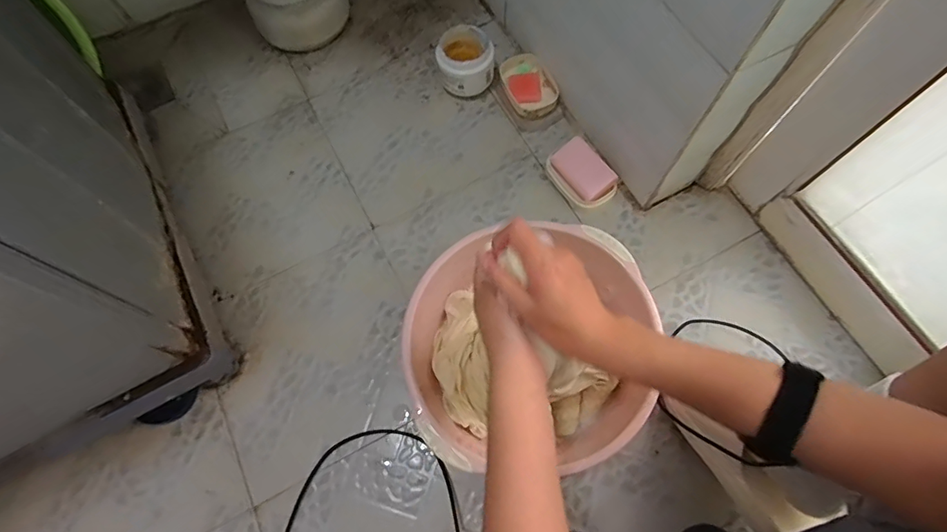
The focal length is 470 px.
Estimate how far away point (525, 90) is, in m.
0.844
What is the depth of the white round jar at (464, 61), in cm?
84.0
